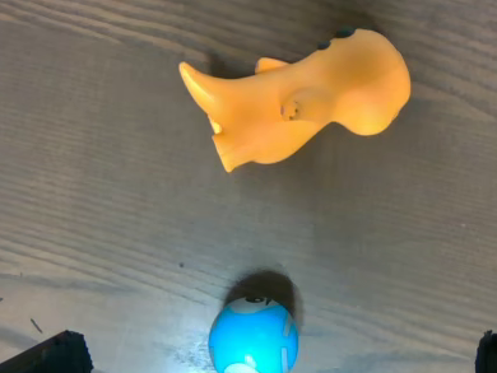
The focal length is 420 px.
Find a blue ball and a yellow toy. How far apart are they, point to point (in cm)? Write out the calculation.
Blue ball: at (254, 331), depth ≈ 25.2 cm
Yellow toy: at (344, 87), depth ≈ 25.7 cm
Gap in the image plane ≈ 16.0 cm
Depth gap = 25.7 - 25.2 = 0.5 cm
Distance = sqrt(gap in the image plane^2 + depth gap^2) = sqrt(16.0^2 + 0.5^2) = 16.0 cm
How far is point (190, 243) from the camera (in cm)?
30.9
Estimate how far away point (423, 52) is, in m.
0.319
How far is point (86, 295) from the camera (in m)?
0.306
